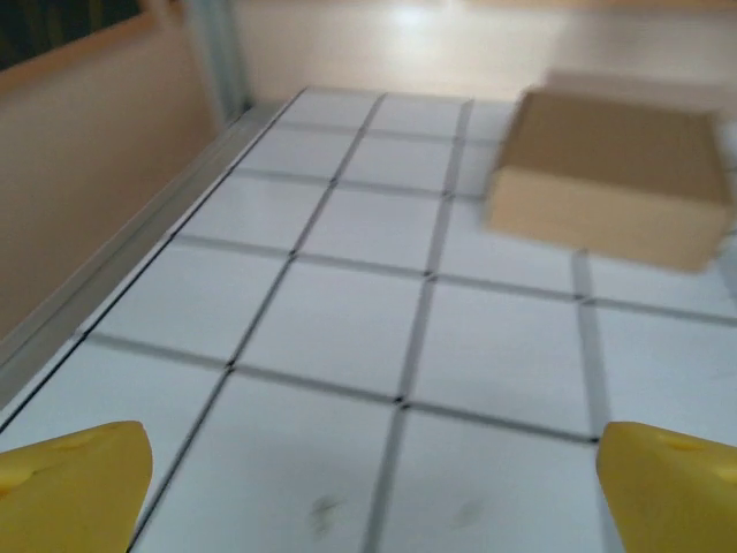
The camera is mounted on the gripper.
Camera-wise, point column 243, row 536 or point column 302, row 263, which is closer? Point column 243, row 536
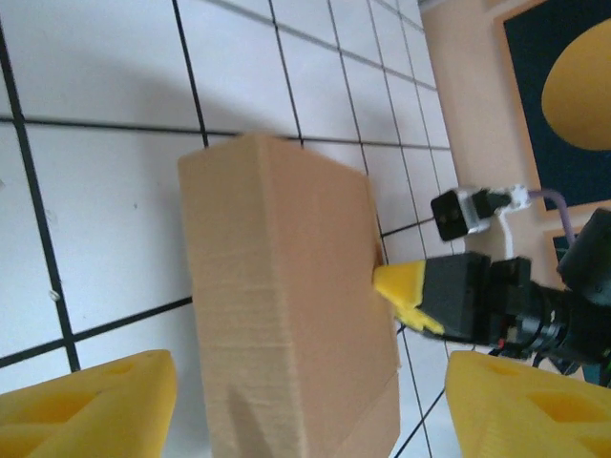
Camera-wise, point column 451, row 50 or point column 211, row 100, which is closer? Point column 211, row 100
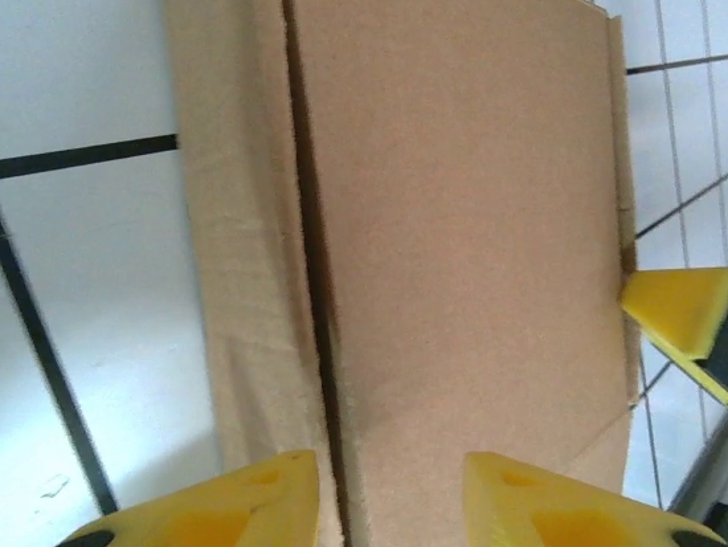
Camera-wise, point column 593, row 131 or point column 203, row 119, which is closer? Point column 203, row 119
